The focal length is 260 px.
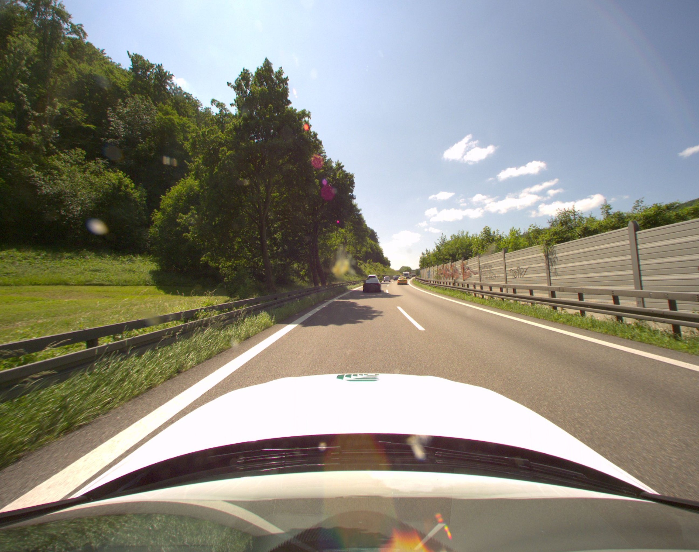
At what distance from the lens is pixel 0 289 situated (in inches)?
695

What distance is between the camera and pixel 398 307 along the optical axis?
13052 millimetres

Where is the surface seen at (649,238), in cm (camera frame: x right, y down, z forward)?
(913, -110, 810)

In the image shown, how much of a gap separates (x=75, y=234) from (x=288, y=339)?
48.6 metres

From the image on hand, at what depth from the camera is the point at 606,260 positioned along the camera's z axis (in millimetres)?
9572

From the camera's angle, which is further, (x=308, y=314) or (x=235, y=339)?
(x=308, y=314)

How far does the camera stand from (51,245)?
33555 mm

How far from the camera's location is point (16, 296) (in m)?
17.1

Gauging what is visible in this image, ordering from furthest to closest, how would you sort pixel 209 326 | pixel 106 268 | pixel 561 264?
pixel 106 268, pixel 561 264, pixel 209 326

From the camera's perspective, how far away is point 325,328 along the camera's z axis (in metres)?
7.85

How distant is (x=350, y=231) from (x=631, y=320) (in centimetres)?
5725

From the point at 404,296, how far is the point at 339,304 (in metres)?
7.75

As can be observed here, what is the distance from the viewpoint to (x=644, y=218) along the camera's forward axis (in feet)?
35.9

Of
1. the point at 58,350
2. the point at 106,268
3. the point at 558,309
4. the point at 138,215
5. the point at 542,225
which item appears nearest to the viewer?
the point at 58,350

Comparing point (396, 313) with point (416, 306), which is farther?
point (416, 306)

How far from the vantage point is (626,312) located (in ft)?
23.4

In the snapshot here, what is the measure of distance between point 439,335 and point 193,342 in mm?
5697

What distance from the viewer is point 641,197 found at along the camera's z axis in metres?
11.4

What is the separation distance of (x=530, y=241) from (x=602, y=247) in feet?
21.7

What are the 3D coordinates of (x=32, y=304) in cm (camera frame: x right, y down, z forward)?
(-1895, 175, 1540)

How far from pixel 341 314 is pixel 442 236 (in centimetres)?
3442

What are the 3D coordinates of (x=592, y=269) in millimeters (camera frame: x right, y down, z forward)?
(9245, -194, 10168)

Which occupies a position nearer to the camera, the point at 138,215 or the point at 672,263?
the point at 672,263
